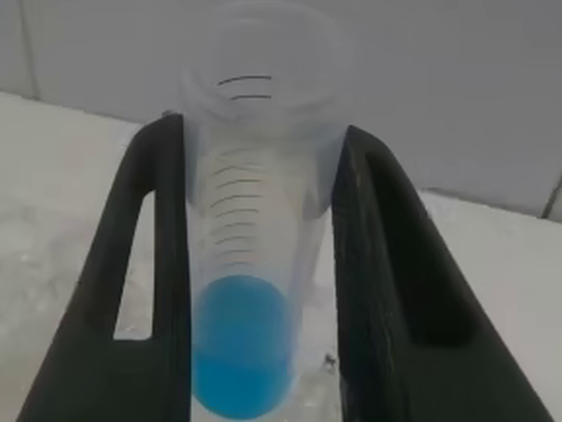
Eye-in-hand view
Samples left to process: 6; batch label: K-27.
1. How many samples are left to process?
There are 6 samples left to process.
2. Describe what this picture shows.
Two black gripper fingers hold a clear plastic container with measuring lines and a blue part at its lower end, above a white surface.
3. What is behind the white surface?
A grey tiled wall
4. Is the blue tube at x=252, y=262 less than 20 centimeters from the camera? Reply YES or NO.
YES
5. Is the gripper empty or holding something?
The gripper is holding something.
